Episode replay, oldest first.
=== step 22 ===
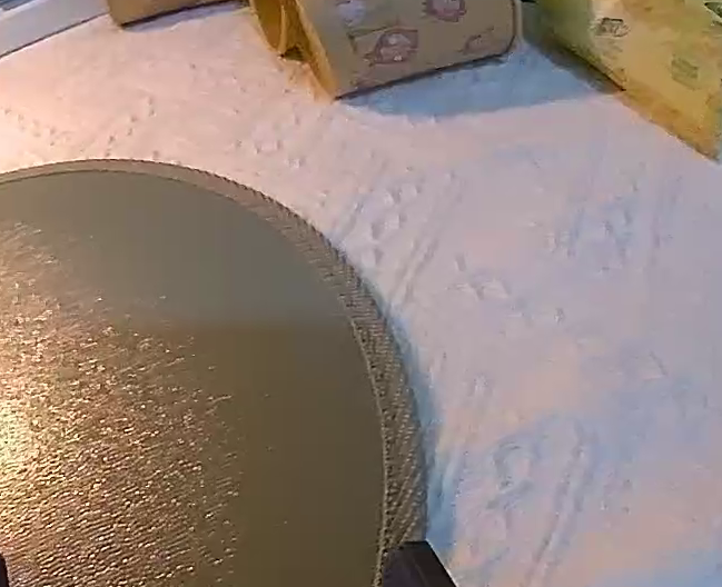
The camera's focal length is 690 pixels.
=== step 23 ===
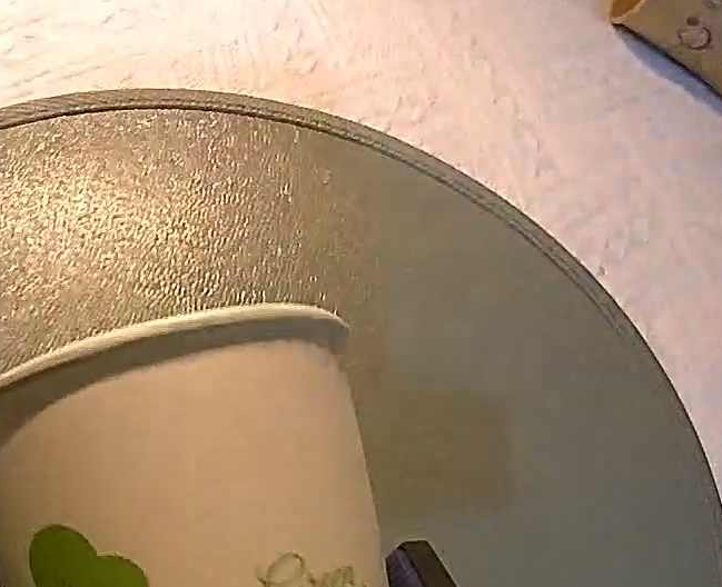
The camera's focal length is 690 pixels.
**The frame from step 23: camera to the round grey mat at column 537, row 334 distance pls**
The round grey mat at column 537, row 334 is at a depth of 19.4 cm.

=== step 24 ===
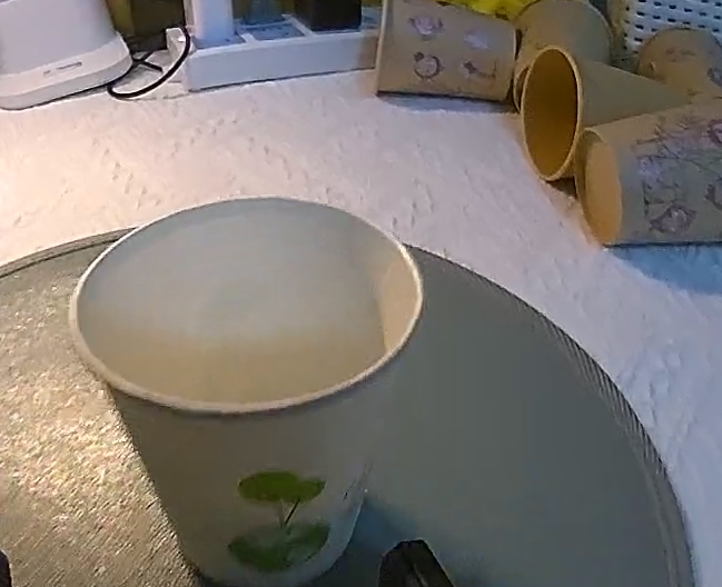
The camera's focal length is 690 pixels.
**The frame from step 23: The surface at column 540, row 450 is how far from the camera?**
From the lens, the surface at column 540, row 450 is about 17.6 cm away.

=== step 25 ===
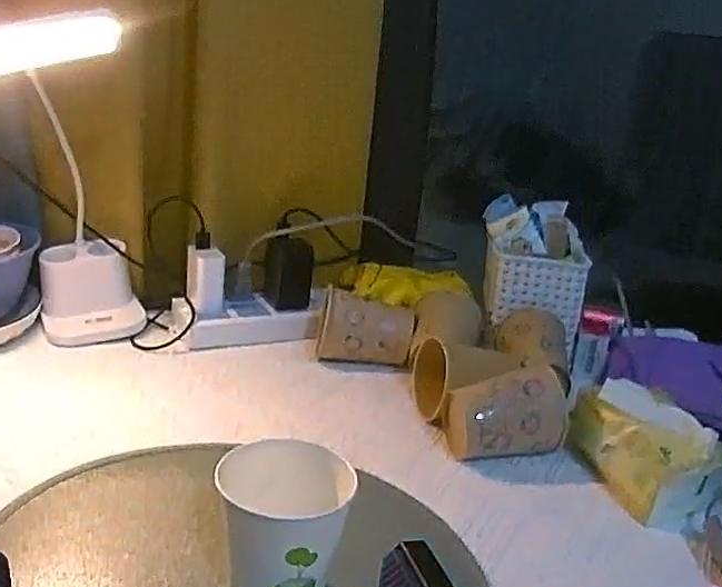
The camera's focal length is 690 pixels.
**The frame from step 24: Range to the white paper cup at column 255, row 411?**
From the look of it, the white paper cup at column 255, row 411 is 11.1 cm from the camera.

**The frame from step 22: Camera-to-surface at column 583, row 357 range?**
The surface at column 583, row 357 has a depth from the camera of 17.5 cm.

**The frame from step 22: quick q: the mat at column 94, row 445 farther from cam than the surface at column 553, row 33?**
nope

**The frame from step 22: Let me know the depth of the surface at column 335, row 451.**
The estimated depth of the surface at column 335, row 451 from the camera is 15.8 cm.

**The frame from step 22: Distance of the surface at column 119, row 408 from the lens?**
In camera coordinates, the surface at column 119, row 408 has a depth of 17.2 cm.

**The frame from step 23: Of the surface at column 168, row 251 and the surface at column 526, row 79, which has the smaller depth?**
Between the surface at column 168, row 251 and the surface at column 526, row 79, the lens is nearest to the surface at column 168, row 251.

